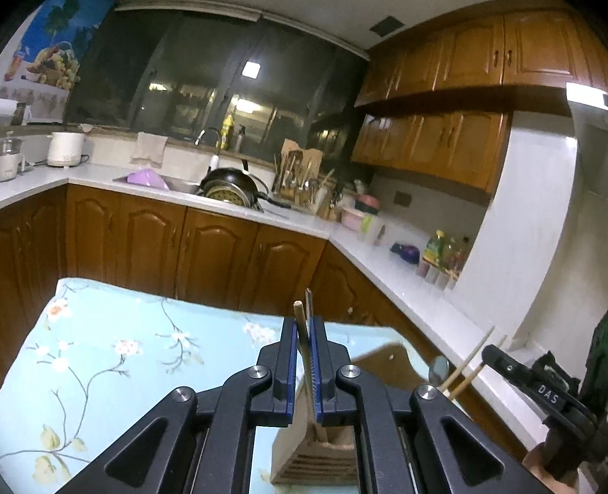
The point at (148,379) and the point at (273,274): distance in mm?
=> about 1013 mm
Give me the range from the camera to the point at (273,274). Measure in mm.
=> about 1235 mm
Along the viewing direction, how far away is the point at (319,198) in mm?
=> about 1597 mm
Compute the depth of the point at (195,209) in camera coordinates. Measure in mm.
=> about 1015 mm
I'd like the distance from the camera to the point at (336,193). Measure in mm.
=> about 1540 mm
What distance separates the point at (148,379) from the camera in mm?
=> about 224 mm
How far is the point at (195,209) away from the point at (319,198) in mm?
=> about 837 mm
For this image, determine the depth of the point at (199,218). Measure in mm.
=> about 1034 mm
